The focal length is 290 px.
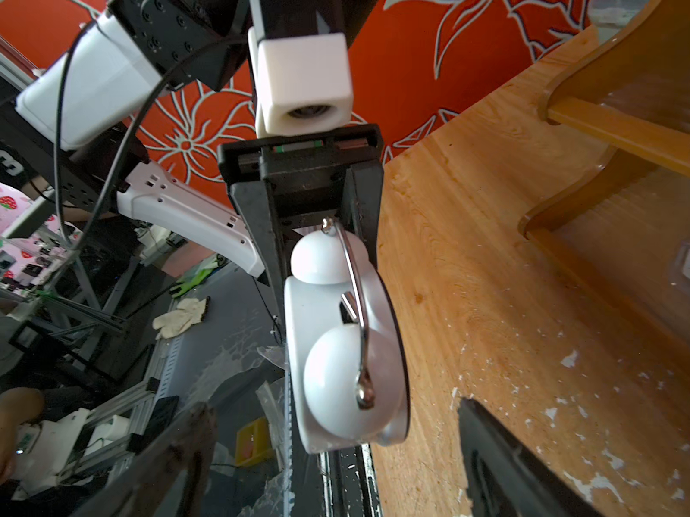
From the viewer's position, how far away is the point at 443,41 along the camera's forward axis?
0.572 meters

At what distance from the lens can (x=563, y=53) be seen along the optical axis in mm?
543

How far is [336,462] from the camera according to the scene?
35.8cm

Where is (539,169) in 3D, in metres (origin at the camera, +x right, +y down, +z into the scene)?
(0.285, -0.123, 0.435)

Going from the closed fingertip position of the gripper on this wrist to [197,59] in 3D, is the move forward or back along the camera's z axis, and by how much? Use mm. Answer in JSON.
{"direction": "forward", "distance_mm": 121}

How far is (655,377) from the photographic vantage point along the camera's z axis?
259 mm

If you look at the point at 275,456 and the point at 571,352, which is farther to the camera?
the point at 275,456

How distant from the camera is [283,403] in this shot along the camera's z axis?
1.468 ft

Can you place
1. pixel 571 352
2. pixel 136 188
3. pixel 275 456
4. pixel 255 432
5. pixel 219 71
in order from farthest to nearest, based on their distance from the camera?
1. pixel 255 432
2. pixel 275 456
3. pixel 136 188
4. pixel 571 352
5. pixel 219 71

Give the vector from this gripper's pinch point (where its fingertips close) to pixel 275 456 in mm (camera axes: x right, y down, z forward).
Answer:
(-95, 208, 309)

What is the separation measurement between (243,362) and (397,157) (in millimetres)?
515

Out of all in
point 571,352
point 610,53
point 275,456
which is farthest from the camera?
point 275,456

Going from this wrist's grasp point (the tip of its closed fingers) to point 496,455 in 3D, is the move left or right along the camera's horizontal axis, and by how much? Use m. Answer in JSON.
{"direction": "right", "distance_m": 0.042}

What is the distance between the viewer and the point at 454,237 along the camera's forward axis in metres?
0.449

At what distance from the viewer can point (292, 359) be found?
123 millimetres

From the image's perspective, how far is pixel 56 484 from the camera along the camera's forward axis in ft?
2.062

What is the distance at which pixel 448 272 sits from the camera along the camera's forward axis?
421mm

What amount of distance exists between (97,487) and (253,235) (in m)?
0.818

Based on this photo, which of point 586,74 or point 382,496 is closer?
point 586,74

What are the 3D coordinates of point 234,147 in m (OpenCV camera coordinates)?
(-0.068, -0.064, 0.174)

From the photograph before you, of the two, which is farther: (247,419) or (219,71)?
(247,419)

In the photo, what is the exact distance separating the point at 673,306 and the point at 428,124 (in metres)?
0.528

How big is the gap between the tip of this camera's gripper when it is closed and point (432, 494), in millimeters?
274

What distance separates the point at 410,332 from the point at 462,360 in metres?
0.074

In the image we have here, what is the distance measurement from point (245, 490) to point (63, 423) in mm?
639

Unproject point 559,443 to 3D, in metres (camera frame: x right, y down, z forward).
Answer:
(0.189, 0.153, 0.267)

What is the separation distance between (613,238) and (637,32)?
18.5cm
